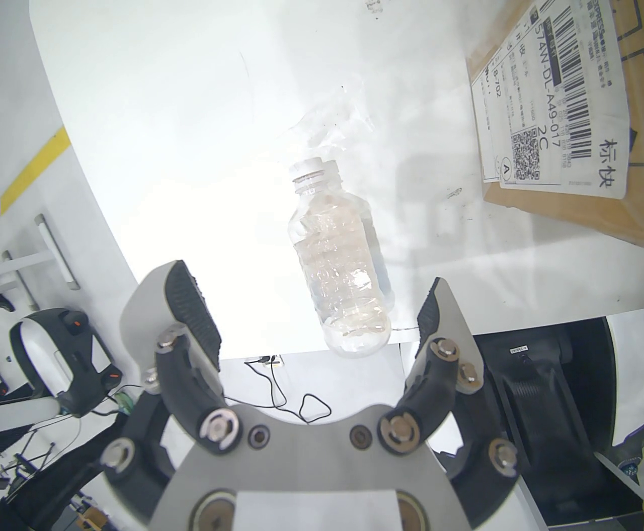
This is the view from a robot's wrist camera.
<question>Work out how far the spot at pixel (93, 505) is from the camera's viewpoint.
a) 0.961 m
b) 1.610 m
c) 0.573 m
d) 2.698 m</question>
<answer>d</answer>
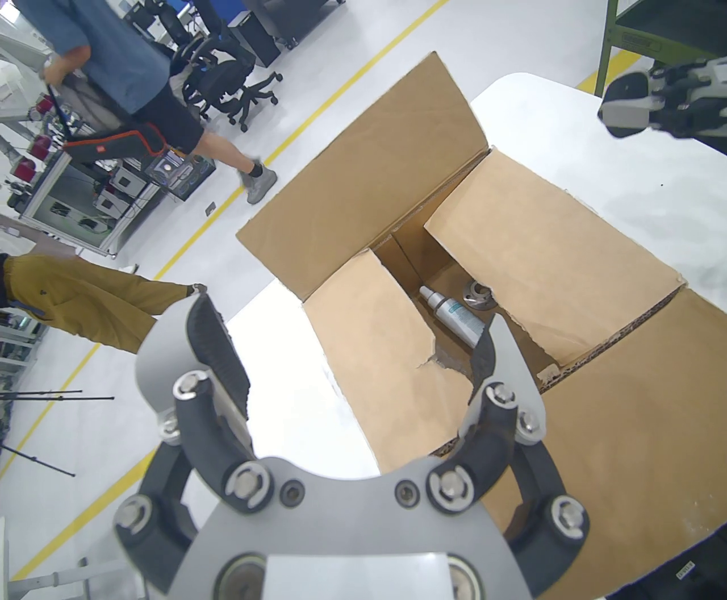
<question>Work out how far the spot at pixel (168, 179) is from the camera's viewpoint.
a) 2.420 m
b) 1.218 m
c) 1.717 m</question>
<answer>a</answer>
